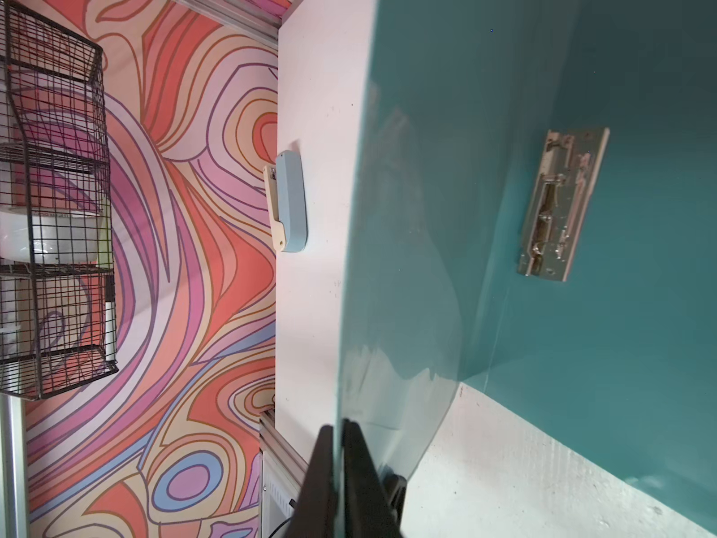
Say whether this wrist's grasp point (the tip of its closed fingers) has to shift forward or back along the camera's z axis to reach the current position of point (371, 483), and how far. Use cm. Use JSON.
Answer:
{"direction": "back", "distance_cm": 2.6}

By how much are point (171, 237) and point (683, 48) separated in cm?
60.0

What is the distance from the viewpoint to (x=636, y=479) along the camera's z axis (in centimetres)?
20.2

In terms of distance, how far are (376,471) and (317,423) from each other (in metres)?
0.442

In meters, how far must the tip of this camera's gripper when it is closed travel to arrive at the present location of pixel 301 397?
0.445

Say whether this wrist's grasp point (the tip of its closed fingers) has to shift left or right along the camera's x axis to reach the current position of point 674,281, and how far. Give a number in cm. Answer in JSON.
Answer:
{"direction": "right", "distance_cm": 18.9}

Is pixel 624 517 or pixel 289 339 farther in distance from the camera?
pixel 289 339

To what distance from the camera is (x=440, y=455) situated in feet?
1.001

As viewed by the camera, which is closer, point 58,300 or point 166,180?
point 58,300

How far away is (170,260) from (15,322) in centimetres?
20.2

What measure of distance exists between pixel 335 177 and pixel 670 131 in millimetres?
320

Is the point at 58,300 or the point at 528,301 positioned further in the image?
the point at 58,300

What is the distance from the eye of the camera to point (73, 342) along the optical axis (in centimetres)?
39.9

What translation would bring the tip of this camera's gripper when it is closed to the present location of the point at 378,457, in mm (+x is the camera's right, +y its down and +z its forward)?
(17, 31, 45)

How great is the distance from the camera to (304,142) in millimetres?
478

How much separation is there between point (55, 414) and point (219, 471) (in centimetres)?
29.6

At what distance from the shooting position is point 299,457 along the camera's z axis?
0.514 metres

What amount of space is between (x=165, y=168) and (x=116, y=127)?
0.082 meters

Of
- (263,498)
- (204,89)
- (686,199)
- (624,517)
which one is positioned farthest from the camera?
(263,498)

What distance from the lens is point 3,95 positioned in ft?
1.104

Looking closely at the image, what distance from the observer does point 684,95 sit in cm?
18.4

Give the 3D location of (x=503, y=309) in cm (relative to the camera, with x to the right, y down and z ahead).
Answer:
(11.8, 3.1, 25.8)

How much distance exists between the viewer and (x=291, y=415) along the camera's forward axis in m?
0.527

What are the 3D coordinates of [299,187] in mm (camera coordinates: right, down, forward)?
(-96, -122, 473)

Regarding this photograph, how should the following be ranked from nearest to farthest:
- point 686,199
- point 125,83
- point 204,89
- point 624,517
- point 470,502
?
point 686,199, point 624,517, point 470,502, point 125,83, point 204,89

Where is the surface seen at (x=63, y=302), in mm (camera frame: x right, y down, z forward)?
(-416, 44, 393)

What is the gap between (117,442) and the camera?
0.463 m
